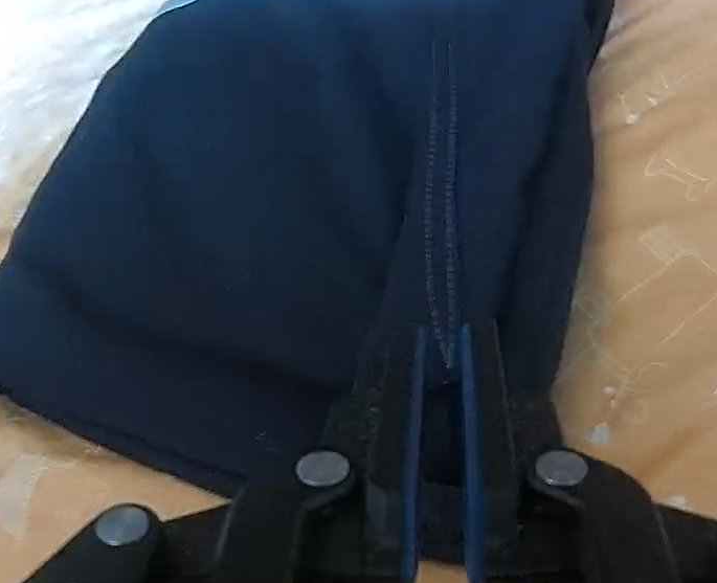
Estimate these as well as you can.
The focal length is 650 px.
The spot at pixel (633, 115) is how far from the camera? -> 235 millimetres.
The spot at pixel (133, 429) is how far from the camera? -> 230 millimetres.
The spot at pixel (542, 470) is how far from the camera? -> 82 millimetres.
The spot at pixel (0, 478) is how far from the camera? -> 257 millimetres.
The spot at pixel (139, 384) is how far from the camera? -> 238 millimetres.
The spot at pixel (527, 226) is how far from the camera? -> 203 millimetres.
